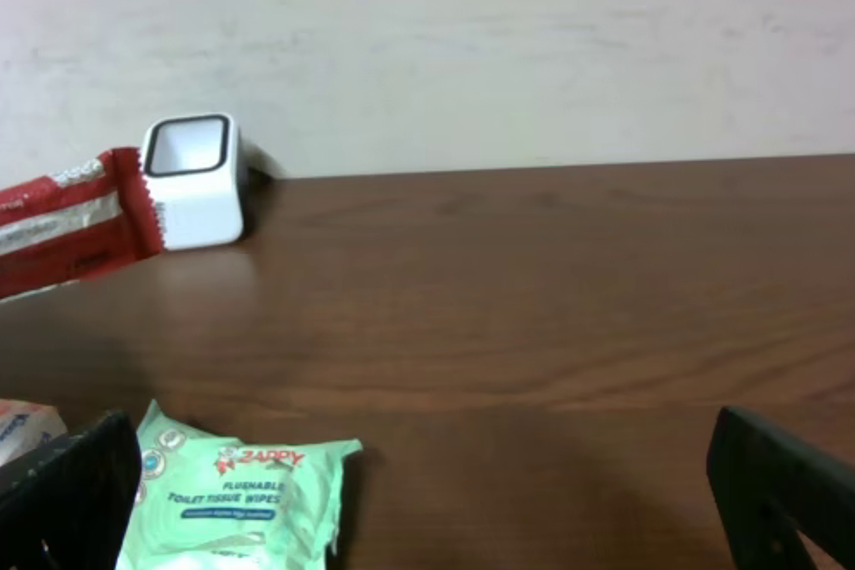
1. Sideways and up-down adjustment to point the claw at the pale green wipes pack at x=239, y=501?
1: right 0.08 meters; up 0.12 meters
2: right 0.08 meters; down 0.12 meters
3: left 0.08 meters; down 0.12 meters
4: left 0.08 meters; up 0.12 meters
3
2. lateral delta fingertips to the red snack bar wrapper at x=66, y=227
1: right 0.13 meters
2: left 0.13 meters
2
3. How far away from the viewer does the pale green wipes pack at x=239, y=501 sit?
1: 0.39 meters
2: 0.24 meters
2
